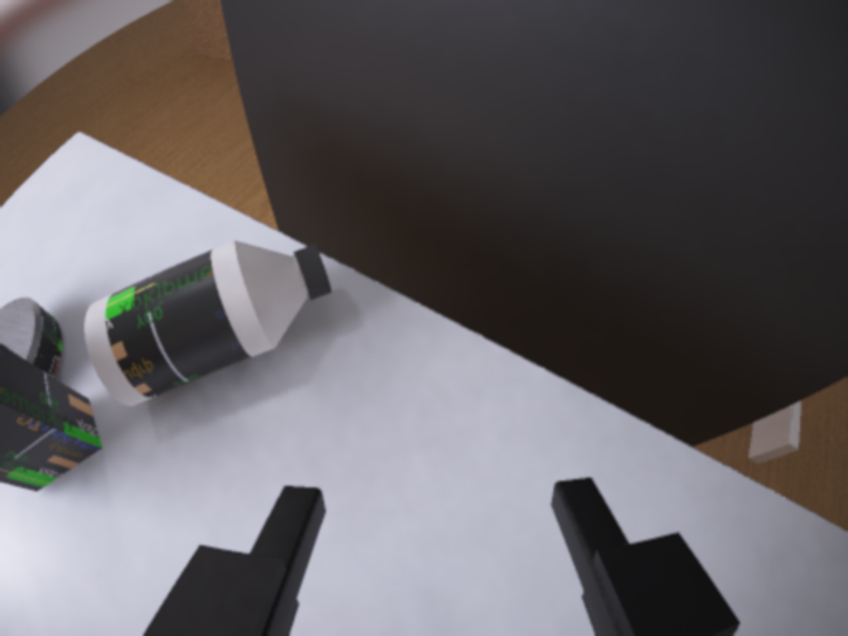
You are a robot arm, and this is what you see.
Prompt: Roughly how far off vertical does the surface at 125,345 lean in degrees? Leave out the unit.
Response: 57

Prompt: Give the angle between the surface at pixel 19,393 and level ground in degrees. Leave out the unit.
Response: 90

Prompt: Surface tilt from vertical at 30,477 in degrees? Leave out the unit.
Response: 0

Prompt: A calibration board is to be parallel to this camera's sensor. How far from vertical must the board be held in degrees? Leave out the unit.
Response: 61

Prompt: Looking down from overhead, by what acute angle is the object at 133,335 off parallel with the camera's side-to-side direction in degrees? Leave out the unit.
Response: 26

